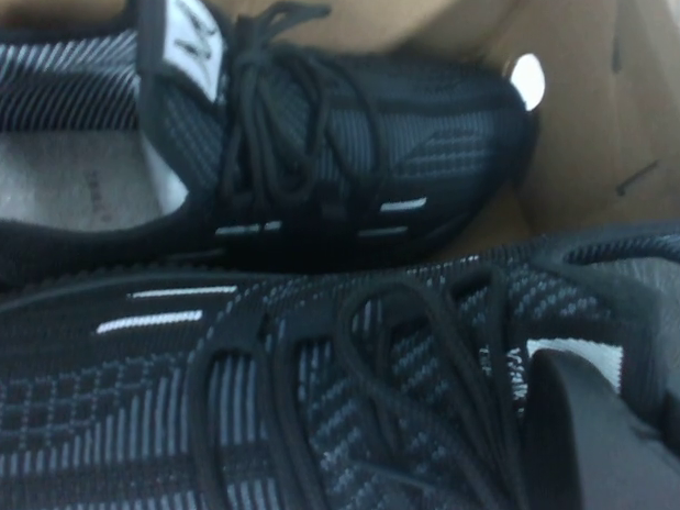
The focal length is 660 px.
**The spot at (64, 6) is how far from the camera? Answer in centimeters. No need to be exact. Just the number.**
22

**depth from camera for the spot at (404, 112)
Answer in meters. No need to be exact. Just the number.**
0.25

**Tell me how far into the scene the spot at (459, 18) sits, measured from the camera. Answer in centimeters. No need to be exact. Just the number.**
30

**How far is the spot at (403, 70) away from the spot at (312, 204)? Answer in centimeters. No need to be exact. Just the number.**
8

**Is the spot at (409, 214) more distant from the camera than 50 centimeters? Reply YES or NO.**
NO

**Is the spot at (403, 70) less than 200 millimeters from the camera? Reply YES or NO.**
NO

